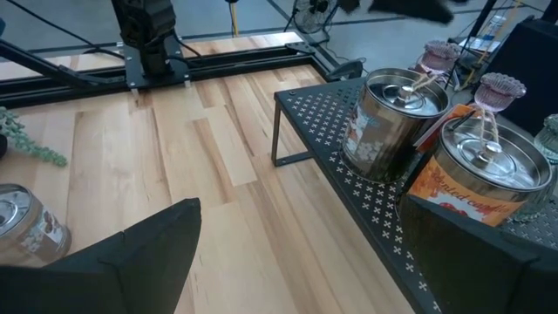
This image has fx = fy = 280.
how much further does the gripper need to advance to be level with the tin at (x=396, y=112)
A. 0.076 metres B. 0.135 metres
B. 0.135 metres
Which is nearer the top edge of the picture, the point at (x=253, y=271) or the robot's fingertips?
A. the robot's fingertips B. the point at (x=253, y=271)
A. the robot's fingertips
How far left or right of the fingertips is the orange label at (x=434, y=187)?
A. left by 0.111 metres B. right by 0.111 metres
B. right by 0.111 metres
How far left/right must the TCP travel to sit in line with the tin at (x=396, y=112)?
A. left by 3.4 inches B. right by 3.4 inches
B. right by 3.4 inches
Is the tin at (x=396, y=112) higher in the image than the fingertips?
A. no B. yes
B. yes
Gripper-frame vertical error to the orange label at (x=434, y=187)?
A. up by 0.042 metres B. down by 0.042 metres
B. down by 0.042 metres
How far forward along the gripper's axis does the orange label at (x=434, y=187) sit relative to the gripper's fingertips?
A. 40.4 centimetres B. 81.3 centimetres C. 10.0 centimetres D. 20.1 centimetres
C. 10.0 centimetres
